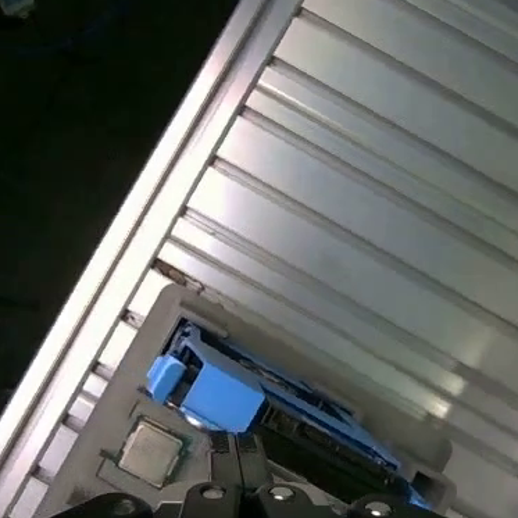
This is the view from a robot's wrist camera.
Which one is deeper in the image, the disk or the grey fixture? The grey fixture
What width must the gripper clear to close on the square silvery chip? Roughly 0.033 metres
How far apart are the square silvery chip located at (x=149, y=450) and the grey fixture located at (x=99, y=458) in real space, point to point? Roughly 0.033 metres
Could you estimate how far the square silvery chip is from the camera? Roughly 0.343 metres
